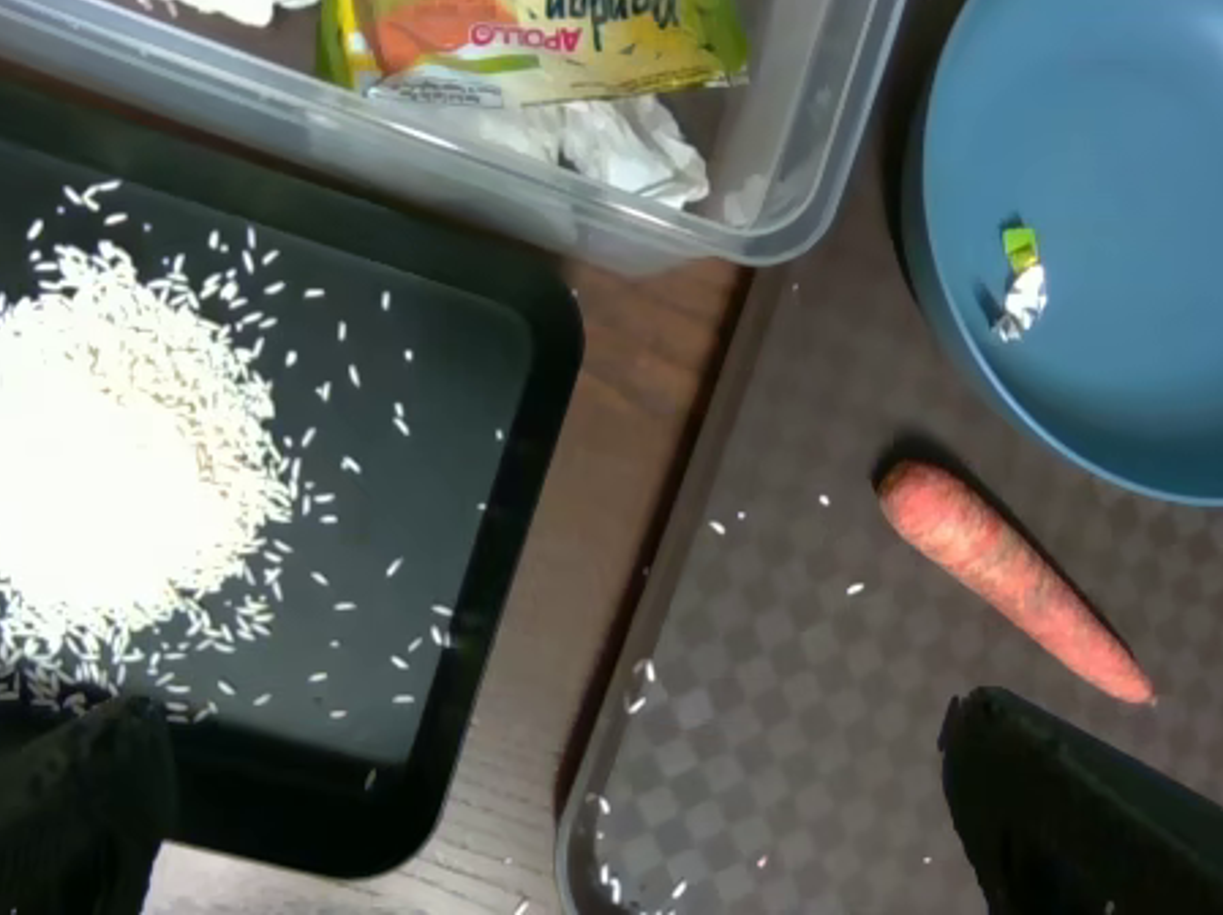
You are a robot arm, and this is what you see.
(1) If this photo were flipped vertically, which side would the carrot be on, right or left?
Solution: Right
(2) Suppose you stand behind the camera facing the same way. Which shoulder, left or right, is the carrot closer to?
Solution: Right
